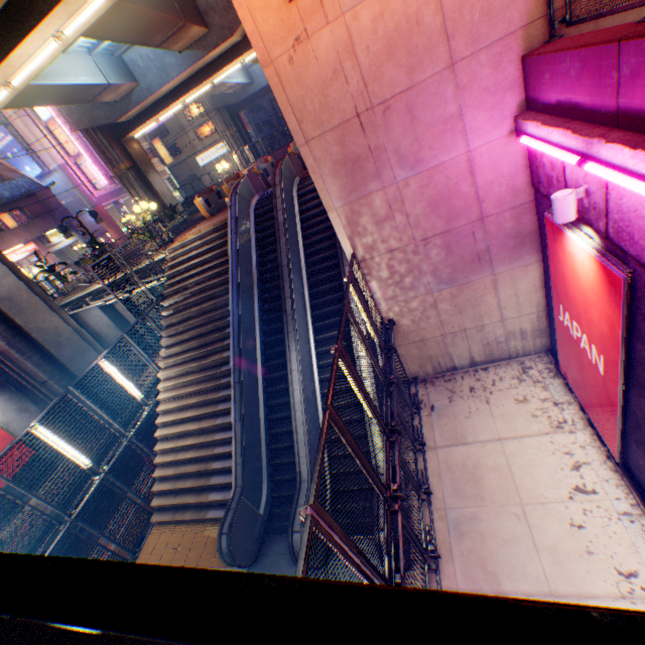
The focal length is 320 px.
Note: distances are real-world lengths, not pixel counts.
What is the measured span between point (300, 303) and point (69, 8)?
9.17 m

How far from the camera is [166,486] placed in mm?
10508

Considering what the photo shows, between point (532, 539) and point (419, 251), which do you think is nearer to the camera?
point (532, 539)

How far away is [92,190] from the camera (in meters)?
34.1

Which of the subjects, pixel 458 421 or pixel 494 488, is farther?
pixel 458 421

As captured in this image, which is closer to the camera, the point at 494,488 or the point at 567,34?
the point at 567,34

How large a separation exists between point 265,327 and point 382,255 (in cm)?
495

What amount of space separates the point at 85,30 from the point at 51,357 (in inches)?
530

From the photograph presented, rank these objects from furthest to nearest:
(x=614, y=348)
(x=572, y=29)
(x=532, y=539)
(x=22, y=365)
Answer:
(x=22, y=365) > (x=532, y=539) > (x=572, y=29) > (x=614, y=348)

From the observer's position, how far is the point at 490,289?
8.28 metres

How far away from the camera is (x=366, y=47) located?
19.2 feet

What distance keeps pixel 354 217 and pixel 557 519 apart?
749 centimetres

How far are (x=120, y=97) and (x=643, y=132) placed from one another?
25464 millimetres

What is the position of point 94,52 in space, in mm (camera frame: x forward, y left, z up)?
(16375, 11590, 13688)

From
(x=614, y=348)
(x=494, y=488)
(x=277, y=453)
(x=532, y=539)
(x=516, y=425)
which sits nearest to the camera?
(x=614, y=348)

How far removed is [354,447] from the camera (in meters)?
4.80

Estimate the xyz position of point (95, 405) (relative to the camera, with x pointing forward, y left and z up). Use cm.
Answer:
(1003, 707, -259)

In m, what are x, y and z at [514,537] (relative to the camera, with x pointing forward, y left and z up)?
(6.27, -3.73, -4.18)

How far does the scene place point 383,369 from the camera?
779cm

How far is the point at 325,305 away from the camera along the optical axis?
10453mm

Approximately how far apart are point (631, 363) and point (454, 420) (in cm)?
448

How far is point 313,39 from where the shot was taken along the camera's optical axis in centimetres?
589

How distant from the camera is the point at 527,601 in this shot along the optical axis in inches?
35.4
